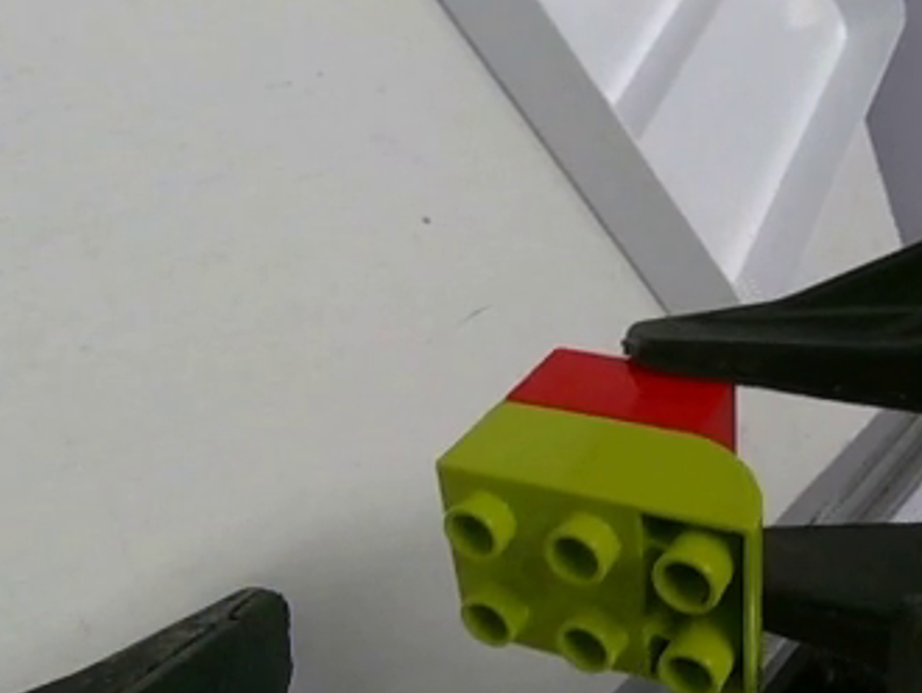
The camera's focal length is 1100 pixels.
Scanning upward from the bottom edge of the image, which of the red lego seen at 582,384 or the green lego seen at 602,537 do you hit first?
The green lego.
Someone sees this photo reflected in a mirror. Which half, left or right, should they look at to find the green lego seen at 602,537?
Left.
Sweeping a ruler's edge top-to-bottom across the picture, which object does it meet first, the red lego seen at 582,384 or the green lego seen at 602,537?
The red lego.
If the photo were rotated a quarter turn clockwise, would the white tray seen at 683,1 end up nearer the top or bottom?
Bottom.
